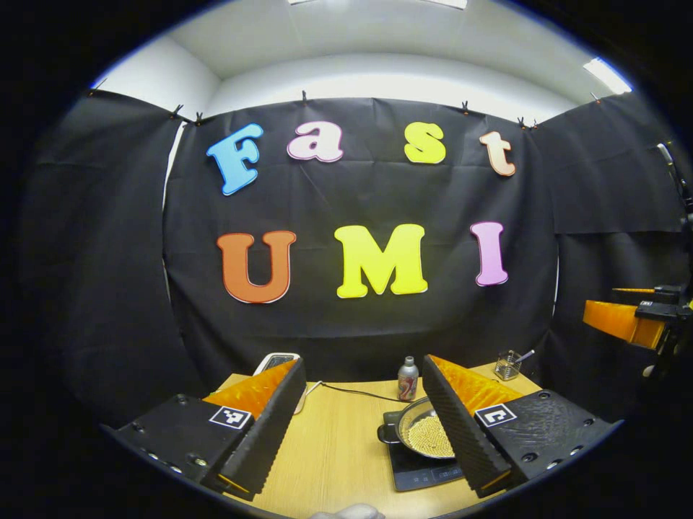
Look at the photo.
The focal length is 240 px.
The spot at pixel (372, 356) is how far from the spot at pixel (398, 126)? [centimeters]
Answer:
It's about 104.8 centimeters.
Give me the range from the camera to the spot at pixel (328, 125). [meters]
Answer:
I'd estimate 0.783 meters.
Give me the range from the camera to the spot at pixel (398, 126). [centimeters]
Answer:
78.9 centimeters, roughly.
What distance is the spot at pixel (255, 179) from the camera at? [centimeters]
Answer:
I'd estimate 78.1 centimeters.
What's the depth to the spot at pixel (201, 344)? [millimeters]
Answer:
783 millimeters or so.
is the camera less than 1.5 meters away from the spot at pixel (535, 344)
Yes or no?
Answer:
Yes
